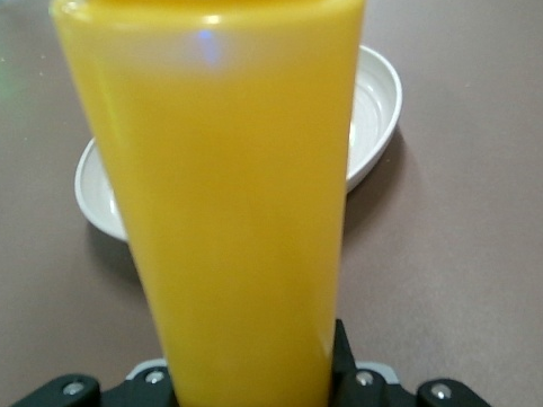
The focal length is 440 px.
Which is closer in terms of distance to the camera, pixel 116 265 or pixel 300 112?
pixel 300 112

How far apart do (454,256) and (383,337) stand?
1.91 inches

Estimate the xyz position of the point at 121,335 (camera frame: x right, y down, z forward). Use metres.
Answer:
(-0.066, 0.058, 0.201)

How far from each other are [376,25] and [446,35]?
7.0 cm

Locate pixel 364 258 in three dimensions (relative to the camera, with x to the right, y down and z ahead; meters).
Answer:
(0.042, 0.025, 0.195)

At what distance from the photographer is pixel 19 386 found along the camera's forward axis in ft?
0.644

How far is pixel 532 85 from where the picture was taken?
25.6cm

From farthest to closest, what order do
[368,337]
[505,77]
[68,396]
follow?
[505,77], [368,337], [68,396]

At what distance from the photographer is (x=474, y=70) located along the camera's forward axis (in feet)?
0.936

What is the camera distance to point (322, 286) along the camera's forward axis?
85mm

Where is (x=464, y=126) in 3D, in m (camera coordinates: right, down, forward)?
(0.112, -0.045, 0.244)

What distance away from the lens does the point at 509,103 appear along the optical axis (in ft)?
0.817

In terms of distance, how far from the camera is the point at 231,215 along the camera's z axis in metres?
0.066

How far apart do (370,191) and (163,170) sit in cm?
17.6

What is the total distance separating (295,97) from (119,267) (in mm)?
199

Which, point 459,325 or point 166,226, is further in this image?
point 459,325

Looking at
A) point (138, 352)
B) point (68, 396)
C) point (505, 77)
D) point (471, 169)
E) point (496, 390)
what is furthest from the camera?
point (505, 77)

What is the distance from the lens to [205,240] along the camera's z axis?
68mm

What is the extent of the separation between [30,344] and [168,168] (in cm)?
19.2

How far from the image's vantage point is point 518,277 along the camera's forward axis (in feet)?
0.548

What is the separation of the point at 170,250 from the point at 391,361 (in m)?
0.117

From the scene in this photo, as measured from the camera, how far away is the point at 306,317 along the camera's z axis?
8.5cm

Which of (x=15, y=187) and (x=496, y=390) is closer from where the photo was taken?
(x=496, y=390)
